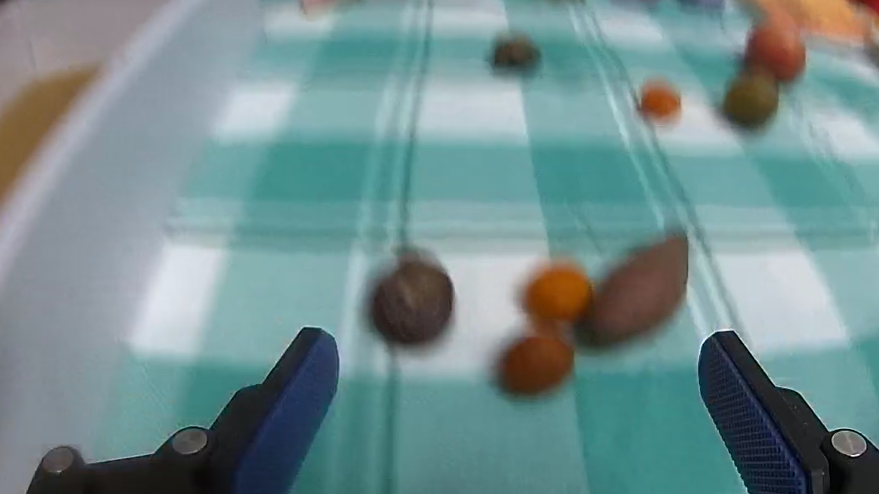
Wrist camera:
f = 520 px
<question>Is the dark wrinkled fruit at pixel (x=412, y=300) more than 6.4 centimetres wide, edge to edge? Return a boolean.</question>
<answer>False</answer>
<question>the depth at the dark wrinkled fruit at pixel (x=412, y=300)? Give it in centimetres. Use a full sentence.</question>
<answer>From where the picture was taken, the dark wrinkled fruit at pixel (x=412, y=300) is about 22.0 centimetres away.</answer>
